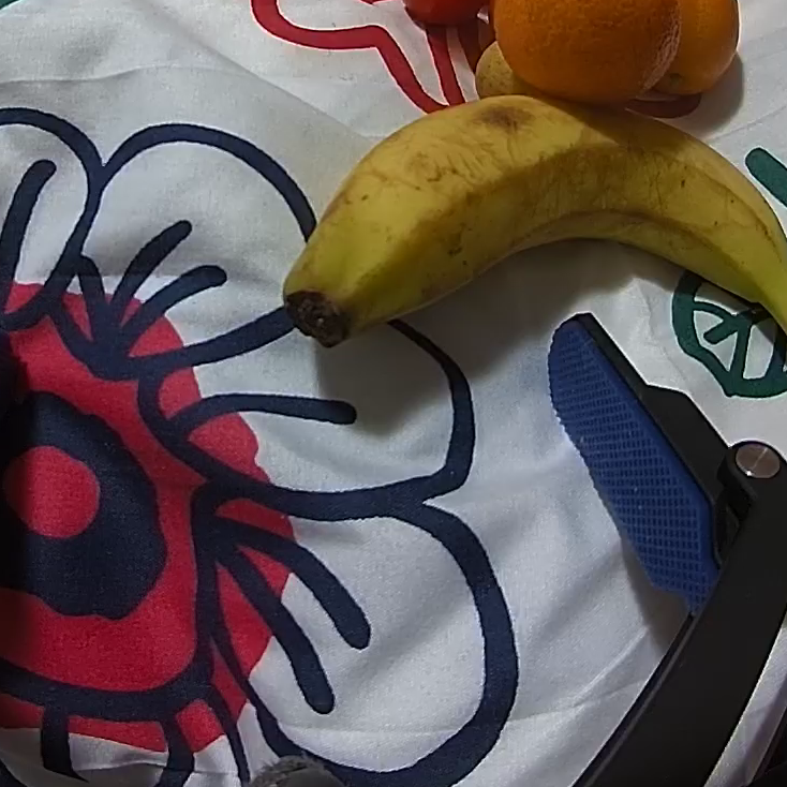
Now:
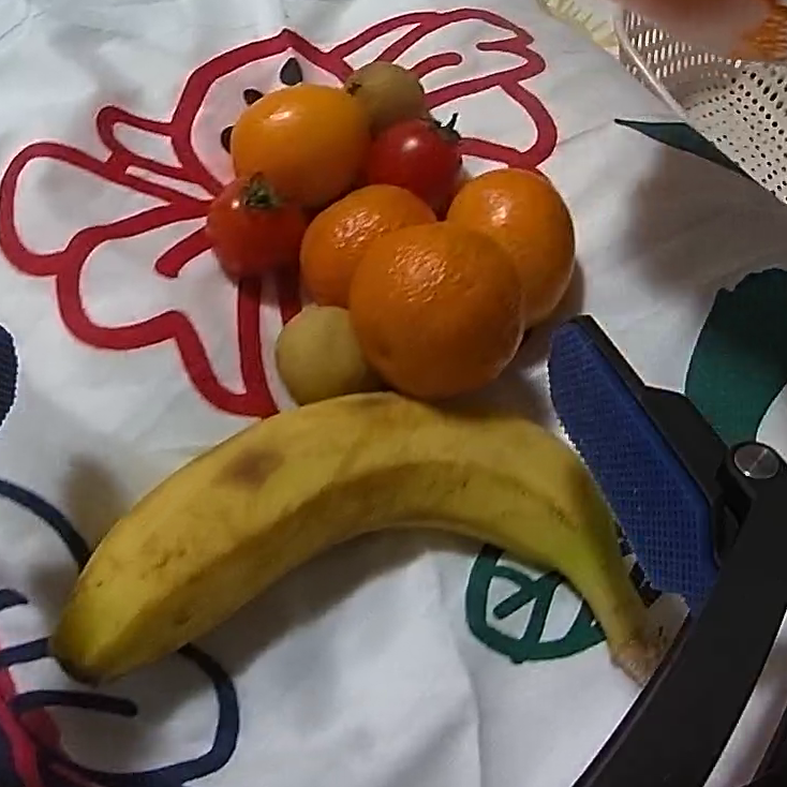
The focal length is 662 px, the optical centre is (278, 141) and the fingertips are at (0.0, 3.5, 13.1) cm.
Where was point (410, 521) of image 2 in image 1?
[625, 227]
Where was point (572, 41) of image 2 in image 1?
out of view
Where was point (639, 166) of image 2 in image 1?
out of view
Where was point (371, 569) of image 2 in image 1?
[584, 286]
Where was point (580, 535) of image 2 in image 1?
[781, 257]
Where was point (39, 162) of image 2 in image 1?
out of view
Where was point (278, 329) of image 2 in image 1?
[467, 68]
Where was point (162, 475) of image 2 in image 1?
[402, 125]
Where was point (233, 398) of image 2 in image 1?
[440, 107]
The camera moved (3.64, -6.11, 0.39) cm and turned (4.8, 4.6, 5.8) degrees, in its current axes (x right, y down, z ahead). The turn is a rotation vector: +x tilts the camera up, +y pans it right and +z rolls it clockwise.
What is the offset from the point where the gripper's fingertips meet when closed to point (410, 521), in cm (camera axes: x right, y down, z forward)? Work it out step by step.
Same point in image 1: (625, 227)
Lens distortion: too large to triangulate
Depth by eye: about 12.2 cm
Right of the camera: about 2.8 cm
Down from the camera: about 8.1 cm
From the fingertips = (right, down, depth) - fingertips = (2.8, 8.1, 12.2) - (0.0, 3.5, 13.1) = (2.8, 4.6, -0.9) cm
Would the fingertips close on that exact spot? no
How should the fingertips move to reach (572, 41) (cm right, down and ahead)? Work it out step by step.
Same point in image 1: out of view, so can't triangulate
Depth by eye: about 24.9 cm
Right of the camera: about 11.9 cm
Down from the camera: about -4.1 cm
From the fingertips = (right, down, depth) - fingertips = (11.9, -4.1, 24.9) - (0.0, 3.5, 13.1) = (11.9, -7.6, 11.8) cm
Would the fingertips close on that exact spot? no
